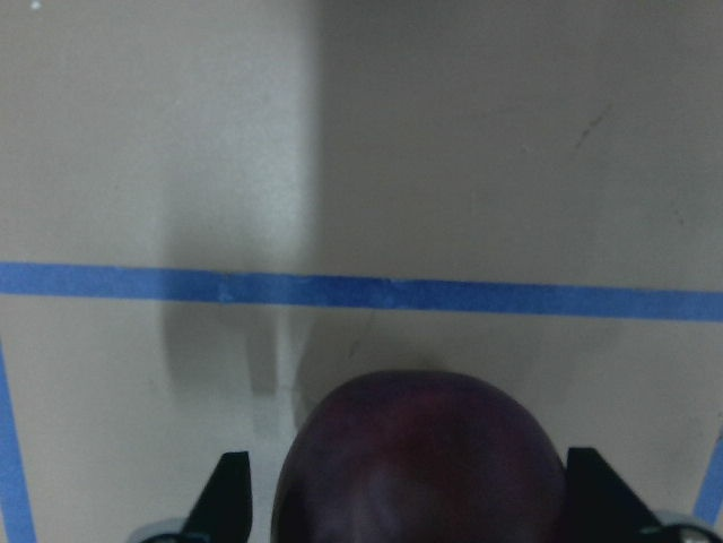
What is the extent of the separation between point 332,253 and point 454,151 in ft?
0.138

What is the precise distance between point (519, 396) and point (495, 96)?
89mm

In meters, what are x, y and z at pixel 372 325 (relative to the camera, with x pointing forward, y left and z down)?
(0.151, -0.002, 0.015)

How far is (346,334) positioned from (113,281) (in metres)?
0.066

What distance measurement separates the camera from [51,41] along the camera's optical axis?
122 millimetres

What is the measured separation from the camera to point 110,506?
0.166 meters

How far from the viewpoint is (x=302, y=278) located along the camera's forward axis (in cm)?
14.5

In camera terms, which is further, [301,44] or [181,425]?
[181,425]

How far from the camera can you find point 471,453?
0.131 metres

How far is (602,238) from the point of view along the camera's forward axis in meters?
0.146

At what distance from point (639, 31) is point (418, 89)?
0.184 feet

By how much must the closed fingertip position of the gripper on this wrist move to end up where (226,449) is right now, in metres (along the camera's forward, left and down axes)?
(0.001, 0.055, -0.003)

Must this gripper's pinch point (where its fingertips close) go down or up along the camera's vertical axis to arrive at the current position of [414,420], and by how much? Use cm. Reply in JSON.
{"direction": "up", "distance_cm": 2.0}

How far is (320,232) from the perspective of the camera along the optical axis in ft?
0.461

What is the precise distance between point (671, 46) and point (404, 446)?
0.392 feet

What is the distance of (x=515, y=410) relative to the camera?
0.486ft

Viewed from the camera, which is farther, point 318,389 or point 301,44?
point 318,389

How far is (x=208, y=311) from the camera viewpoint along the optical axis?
0.147 meters

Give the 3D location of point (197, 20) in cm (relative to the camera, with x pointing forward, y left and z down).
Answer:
(12.2, 3.9, -5.9)

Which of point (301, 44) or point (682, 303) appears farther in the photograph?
point (682, 303)

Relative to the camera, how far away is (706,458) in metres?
0.174

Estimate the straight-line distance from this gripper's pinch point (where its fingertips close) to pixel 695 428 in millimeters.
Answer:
95

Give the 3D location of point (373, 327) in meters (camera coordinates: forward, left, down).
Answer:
(0.151, -0.003, 0.015)

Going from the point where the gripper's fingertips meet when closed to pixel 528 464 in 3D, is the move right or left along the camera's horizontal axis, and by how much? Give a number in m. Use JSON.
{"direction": "right", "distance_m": 0.030}
